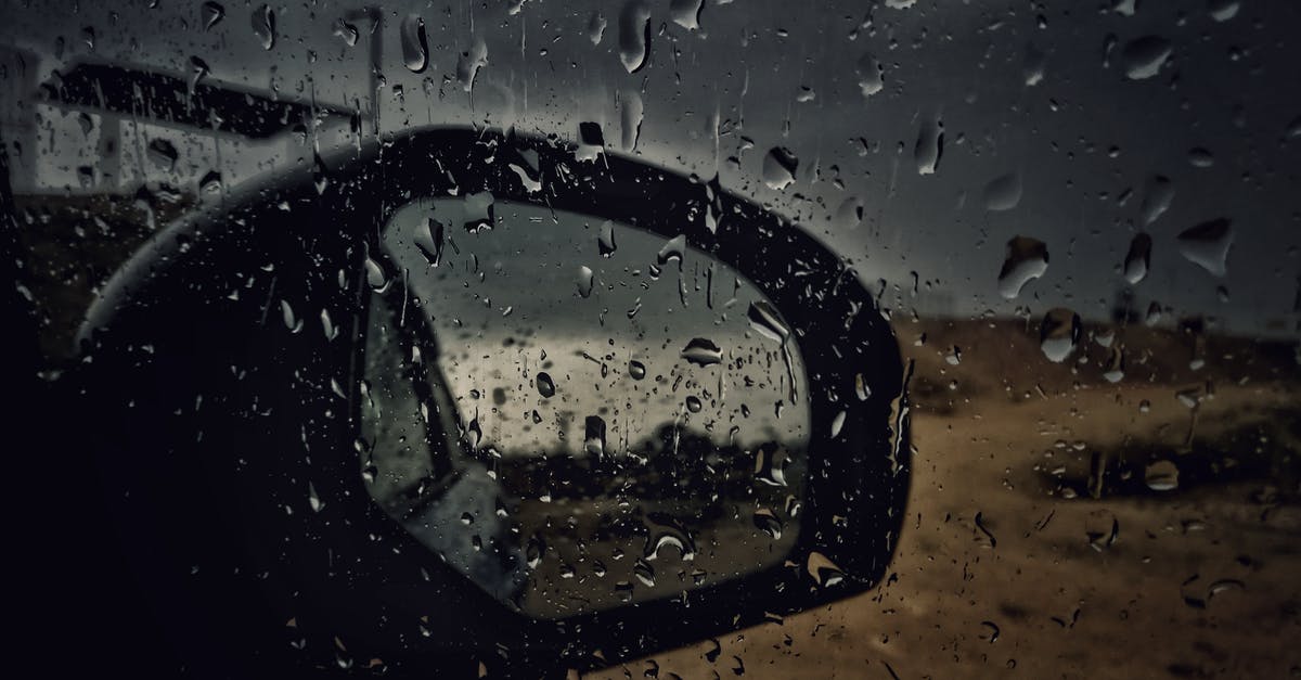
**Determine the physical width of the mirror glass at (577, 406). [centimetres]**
13.6

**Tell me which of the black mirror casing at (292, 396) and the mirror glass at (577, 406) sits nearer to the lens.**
mirror glass

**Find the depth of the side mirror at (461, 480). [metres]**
0.282

